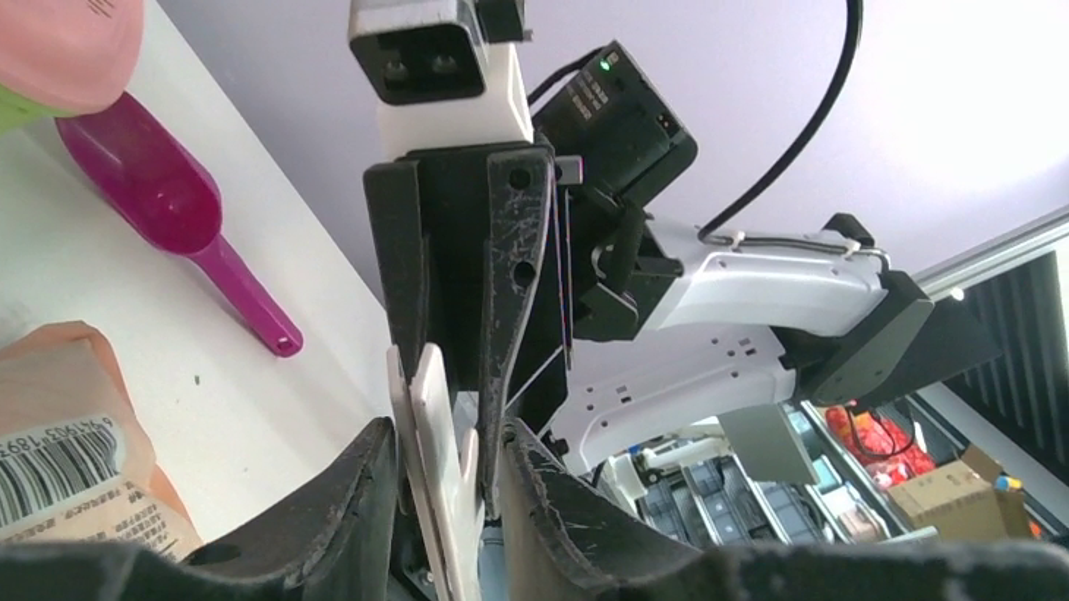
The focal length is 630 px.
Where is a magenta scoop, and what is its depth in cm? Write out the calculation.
Pixel: (150, 176)
Edges: (162, 249), (218, 196)
Apparent size = √((218 − 162)² + (249 − 196)²) = 77 px
Real size ≈ 5.3 cm
Depth = focal length × real size ÷ apparent size = 630 × 5.3 ÷ 77 = 43.4 cm
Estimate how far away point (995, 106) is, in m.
0.69
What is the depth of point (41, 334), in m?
0.29
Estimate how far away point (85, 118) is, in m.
0.36
